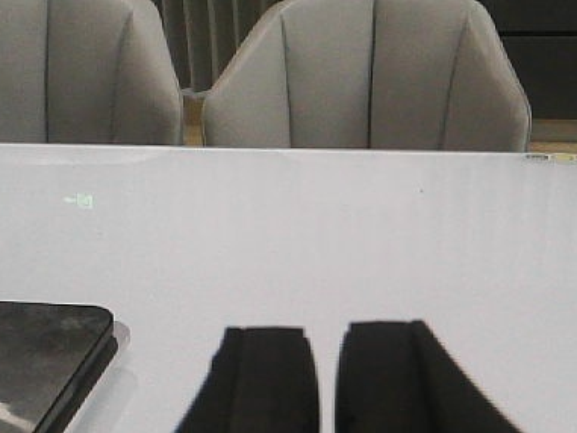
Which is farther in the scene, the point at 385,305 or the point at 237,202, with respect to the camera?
the point at 237,202

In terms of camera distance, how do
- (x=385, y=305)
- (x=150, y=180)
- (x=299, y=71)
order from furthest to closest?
(x=299, y=71) → (x=150, y=180) → (x=385, y=305)

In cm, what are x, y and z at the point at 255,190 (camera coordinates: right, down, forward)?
(-3.5, -2.8, 77.8)

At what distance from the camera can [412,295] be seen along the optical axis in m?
0.56

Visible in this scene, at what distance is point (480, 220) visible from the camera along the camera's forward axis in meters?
0.69

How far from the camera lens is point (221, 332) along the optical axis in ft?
1.70

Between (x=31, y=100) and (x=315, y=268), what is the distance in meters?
0.81

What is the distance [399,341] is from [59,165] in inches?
28.02

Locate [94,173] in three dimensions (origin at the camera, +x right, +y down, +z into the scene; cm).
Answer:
(-21.6, -4.8, 83.7)

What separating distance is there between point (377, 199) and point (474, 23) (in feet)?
1.57

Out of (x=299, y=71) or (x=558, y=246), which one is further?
(x=299, y=71)

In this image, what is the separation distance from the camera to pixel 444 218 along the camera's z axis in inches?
27.25

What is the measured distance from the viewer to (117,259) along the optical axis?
0.63 m

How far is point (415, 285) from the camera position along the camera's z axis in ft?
1.88

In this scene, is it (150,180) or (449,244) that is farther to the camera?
(150,180)

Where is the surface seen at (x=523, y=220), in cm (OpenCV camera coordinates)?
(21.6, 0.3, 68.3)

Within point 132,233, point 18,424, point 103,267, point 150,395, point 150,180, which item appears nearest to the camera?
point 18,424

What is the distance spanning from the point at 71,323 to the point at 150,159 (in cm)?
43.5

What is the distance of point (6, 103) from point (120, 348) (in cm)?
85.0

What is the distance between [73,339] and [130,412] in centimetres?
5.4

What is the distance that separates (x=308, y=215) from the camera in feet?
2.33

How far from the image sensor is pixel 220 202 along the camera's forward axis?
2.457 ft

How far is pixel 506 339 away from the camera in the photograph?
501mm
